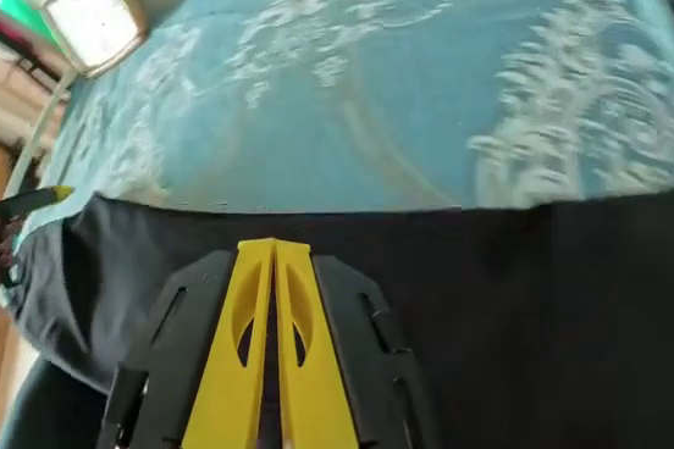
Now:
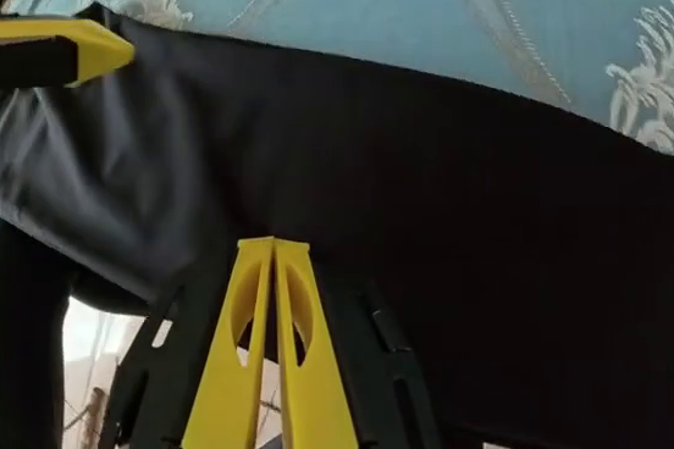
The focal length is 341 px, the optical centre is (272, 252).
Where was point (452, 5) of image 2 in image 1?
[338, 143]
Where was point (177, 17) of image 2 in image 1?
[159, 195]
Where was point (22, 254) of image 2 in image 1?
[70, 391]
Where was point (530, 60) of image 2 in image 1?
[402, 170]
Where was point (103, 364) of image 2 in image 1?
out of view
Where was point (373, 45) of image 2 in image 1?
[283, 200]
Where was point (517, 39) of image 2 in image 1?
[390, 155]
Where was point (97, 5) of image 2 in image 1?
[102, 189]
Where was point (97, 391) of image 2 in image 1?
out of view
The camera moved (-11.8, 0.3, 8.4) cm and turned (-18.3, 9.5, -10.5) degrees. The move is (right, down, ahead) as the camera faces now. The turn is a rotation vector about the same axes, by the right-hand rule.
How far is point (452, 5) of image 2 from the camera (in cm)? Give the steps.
Same point in image 1: (338, 143)
Lens distortion: too large to triangulate
Depth ≈ 24.2 cm
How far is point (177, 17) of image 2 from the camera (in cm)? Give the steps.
Same point in image 1: (159, 195)
Lens distortion: too large to triangulate
Depth ≈ 37.9 cm
